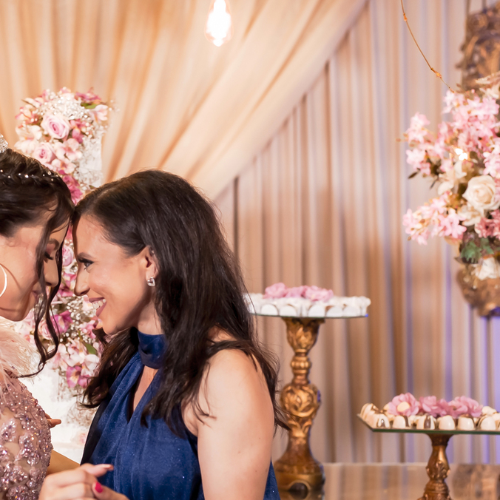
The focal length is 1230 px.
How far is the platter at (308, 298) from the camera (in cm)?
286.2
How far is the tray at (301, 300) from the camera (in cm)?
286.2
